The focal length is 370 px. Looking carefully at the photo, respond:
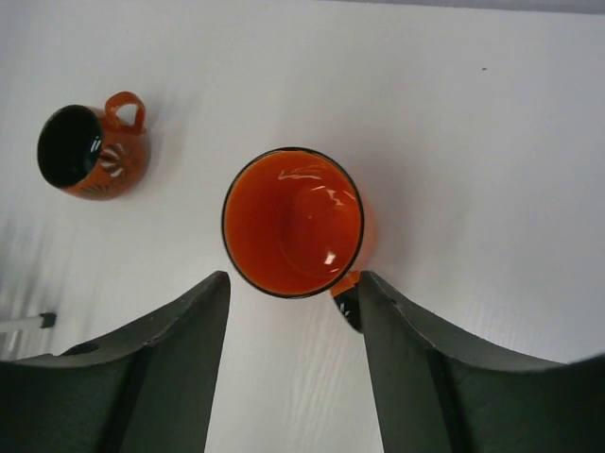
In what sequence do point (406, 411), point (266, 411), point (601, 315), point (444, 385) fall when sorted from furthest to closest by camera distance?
1. point (266, 411)
2. point (601, 315)
3. point (406, 411)
4. point (444, 385)

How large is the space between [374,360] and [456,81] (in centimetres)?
23.3

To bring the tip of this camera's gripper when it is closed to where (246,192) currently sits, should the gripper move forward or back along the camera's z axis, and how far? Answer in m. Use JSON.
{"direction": "forward", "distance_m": 0.081}

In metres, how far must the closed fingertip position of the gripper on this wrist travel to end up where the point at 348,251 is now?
0.137

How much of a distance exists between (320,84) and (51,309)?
34.4 cm

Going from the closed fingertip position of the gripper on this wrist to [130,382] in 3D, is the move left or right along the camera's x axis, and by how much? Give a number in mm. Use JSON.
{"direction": "left", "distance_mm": 26}

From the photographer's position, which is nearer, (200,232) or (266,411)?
(266,411)

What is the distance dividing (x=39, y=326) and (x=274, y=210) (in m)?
0.275

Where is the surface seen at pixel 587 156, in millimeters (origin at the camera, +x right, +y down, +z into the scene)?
(189, -49, 243)

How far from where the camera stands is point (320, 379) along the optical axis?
284 millimetres

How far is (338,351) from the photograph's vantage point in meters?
0.282

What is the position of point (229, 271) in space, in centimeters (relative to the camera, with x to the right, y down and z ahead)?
(-6.2, 3.6, 31.6)

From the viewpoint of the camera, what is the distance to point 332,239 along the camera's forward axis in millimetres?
287

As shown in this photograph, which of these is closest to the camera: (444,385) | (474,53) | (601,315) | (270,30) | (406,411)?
(444,385)

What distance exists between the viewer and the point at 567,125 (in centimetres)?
24.8

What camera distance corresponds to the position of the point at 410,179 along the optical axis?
0.276 metres

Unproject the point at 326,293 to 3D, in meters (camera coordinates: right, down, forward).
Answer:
(0.019, 0.049, 0.288)

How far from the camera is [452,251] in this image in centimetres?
26.4

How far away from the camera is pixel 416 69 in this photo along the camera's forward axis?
0.282 meters

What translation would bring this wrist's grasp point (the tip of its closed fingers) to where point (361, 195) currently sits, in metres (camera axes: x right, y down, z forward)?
(0.049, -0.046, 0.138)

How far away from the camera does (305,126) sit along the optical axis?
30.5 cm

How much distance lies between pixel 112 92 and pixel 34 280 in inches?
8.37

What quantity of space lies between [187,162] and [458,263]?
244mm

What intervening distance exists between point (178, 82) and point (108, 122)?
0.080 meters

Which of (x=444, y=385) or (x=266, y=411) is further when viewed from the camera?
(x=266, y=411)

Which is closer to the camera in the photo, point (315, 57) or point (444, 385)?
point (444, 385)

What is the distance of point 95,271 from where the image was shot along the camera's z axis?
0.360 meters
